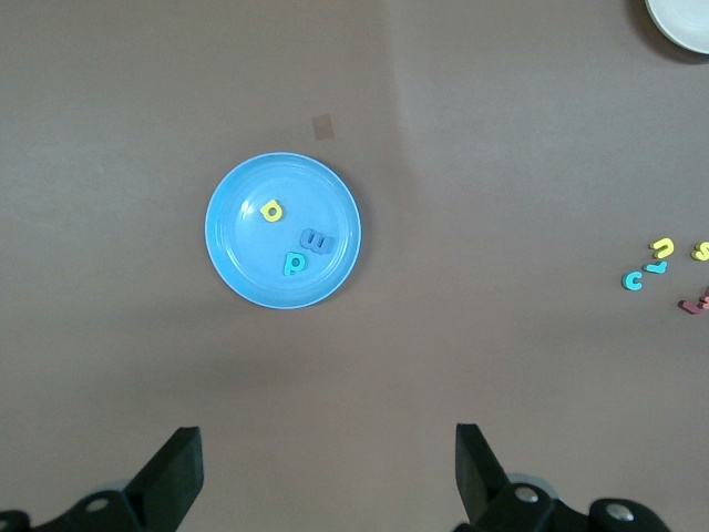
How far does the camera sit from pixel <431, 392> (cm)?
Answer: 59.8 cm
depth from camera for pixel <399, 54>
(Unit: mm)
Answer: 535 mm
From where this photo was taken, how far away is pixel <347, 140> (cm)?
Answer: 55.0 cm
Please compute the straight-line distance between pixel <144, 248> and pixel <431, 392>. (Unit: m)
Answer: 0.437 m
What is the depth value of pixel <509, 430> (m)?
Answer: 0.605 m
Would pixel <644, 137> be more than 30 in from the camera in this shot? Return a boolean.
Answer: false
